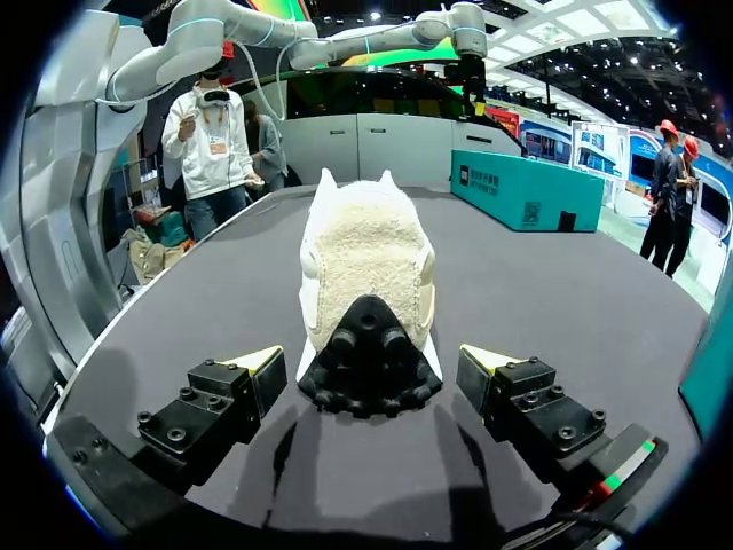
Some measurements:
The distance between the lens and the spot at 525,120 is 3.87 meters.
The spot at 384,147 appears at a camera distance of 2.33 meters.
The z-distance from the camera to the spot at 548,133 is 3.93 meters.
The spot at 286,155 sits 2.29 meters from the camera.
Checking the spot at 408,149 against the spot at 368,298, the farther from the camera turns out to be the spot at 408,149.
The spot at 384,147 lies at a distance from the spot at 408,149 of about 0.26 meters.
